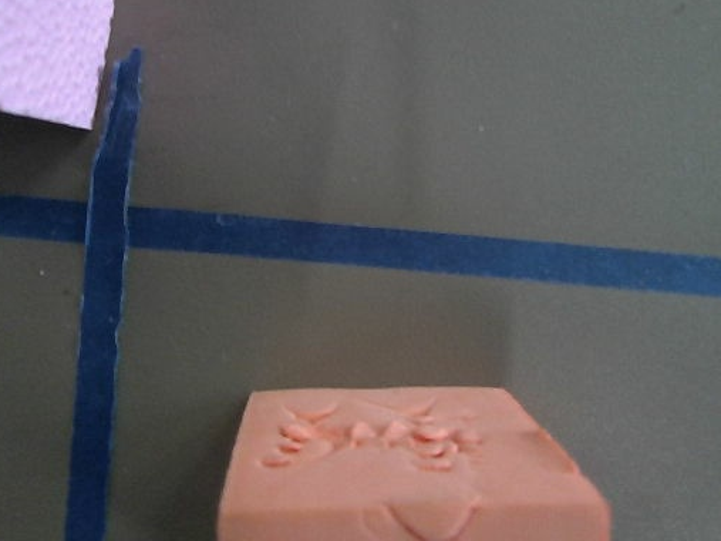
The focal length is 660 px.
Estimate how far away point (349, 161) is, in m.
0.161
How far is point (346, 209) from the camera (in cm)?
16.2
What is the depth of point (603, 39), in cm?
16.4
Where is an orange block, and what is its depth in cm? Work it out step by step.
Pixel: (410, 461)
Edge pixels: (229, 464), (576, 464)
Apparent size = 576 - 229 = 347 px
Physical size ≈ 6.2 cm
Distance = focal length × physical size / apparent size = 660 × 6.2 / 347 = 11.8 cm
